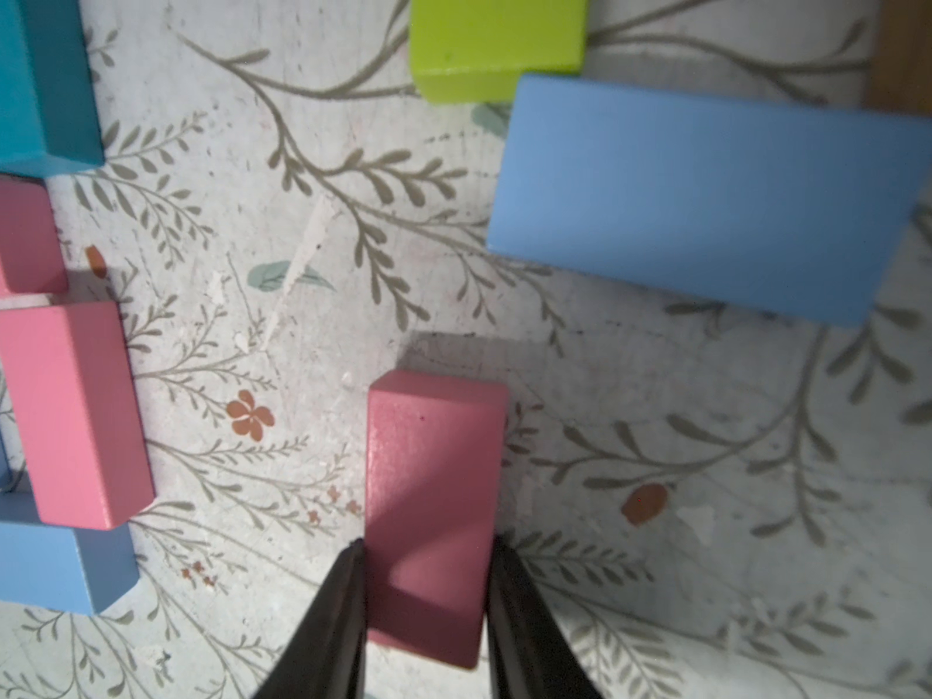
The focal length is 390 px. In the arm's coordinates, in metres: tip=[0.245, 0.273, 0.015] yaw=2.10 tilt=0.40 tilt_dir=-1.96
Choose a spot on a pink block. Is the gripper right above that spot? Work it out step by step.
Pink block: pixel (435, 418)
Spot straight below the gripper: (435, 568)
Error right in the picture ≈ 0.002 m
Error up in the picture ≈ 0.038 m
Picture right, in the arm's axes = (cos(yaw), sin(yaw)) = (cos(2.10), sin(2.10)) = (-0.505, 0.863)
Picture up, in the arm's axes = (-sin(yaw), cos(yaw)) = (-0.863, -0.505)
Move = error right × picture right + error up × picture up = 0.002 × (-0.505, 0.863) + 0.038 × (-0.863, -0.505) = (-0.034, -0.017) m
Goal = tip + move = (0.245, 0.273) + (-0.034, -0.017) = (0.211, 0.256) m
Length of the move = √((-0.034)² + (-0.017)²) = 0.038 m
Lined up (within 0.02 m)? 0.038 ≥ 0.02, so no
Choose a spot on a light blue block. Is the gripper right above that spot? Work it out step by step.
Light blue block: pixel (14, 52)
Spot straight below the gripper: (435, 568)
Error right in the picture ≈ -0.100 m
Error up in the picture ≈ 0.113 m
Picture right, in the arm's axes = (cos(yaw), sin(yaw)) = (cos(2.10), sin(2.10)) = (-0.505, 0.863)
Picture up, in the arm's axes = (-sin(yaw), cos(yaw)) = (-0.863, -0.505)
Move = error right × picture right + error up × picture up = -0.100 × (-0.505, 0.863) + 0.113 × (-0.863, -0.505) = (-0.047, -0.143) m
Goal = tip + move = (0.245, 0.273) + (-0.047, -0.143) = (0.198, 0.130) m
Length of the move = √((-0.047)² + (-0.143)²) = 0.151 m
Lined up (within 0.02 m)? 0.151 ≥ 0.02, so no
